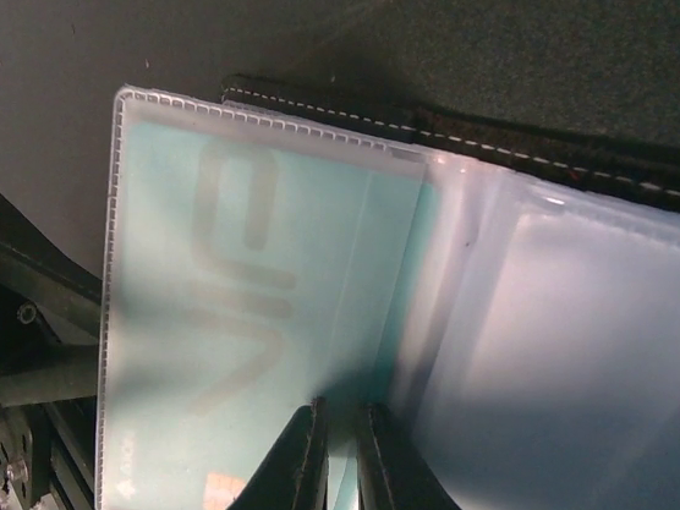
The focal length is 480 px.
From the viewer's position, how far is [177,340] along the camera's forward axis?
102mm

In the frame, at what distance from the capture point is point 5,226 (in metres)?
0.118

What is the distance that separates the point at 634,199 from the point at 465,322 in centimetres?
2.8

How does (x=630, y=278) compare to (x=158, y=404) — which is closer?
(x=630, y=278)

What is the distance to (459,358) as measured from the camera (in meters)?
0.076

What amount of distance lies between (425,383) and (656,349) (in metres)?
0.035

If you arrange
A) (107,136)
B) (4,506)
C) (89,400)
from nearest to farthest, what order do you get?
1. (107,136)
2. (89,400)
3. (4,506)

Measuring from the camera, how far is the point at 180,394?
105mm

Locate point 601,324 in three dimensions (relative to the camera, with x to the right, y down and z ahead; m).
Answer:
(0.034, 0.009, 0.063)

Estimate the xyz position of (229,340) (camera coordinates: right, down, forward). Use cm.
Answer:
(-2.3, 1.8, 9.9)

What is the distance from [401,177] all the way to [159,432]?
79mm

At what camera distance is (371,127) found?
92 millimetres

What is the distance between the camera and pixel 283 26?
105mm

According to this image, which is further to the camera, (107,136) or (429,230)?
(107,136)

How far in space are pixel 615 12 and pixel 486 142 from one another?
0.023 m

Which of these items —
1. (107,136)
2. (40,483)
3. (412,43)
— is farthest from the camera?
(40,483)

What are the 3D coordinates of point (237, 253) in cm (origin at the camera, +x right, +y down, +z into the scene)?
(-2.0, 0.0, 9.4)

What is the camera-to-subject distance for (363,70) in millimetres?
92

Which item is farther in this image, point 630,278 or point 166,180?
point 166,180

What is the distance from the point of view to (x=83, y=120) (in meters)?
0.180

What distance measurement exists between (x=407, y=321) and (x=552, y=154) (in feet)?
0.113

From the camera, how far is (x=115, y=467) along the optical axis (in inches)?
4.39

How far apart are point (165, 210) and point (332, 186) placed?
36mm
